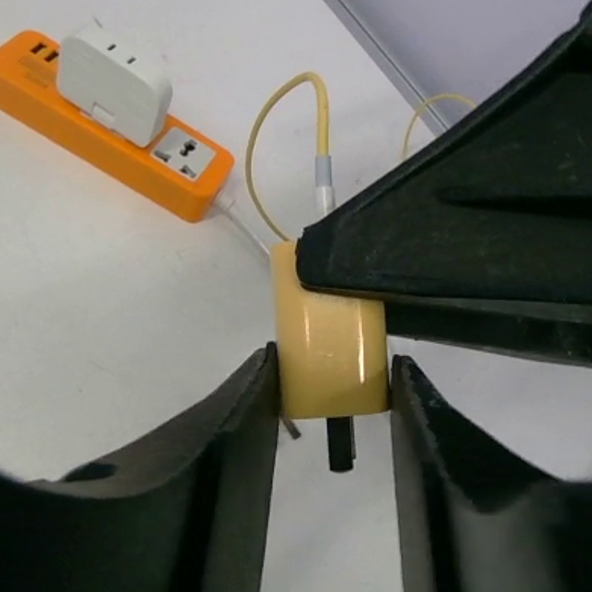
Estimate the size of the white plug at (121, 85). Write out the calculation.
True size ≈ 6.8 cm
Opposite edges: (59, 49), (166, 112)
Size in pixels = √((166 - 59)² + (112 - 49)²) = 124 px
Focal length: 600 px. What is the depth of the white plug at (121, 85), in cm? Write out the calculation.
Depth = focal length × true size / size in pixels = 600 × 6.8 / 124 = 32.9 cm
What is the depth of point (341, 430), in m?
0.145
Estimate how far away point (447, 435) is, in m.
0.093
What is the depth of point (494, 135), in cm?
13.2
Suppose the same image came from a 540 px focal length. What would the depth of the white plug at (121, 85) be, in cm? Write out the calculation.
Depth = focal length × true size / size in pixels = 540 × 6.8 / 124 = 29.6 cm
